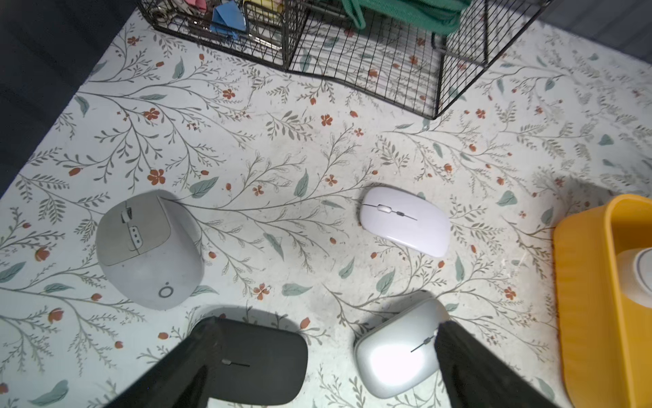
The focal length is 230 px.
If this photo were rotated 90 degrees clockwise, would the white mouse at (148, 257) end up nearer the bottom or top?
Top

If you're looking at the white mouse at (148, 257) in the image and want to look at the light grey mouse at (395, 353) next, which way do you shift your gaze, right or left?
Right

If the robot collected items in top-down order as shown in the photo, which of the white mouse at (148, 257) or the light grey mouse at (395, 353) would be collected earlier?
The white mouse

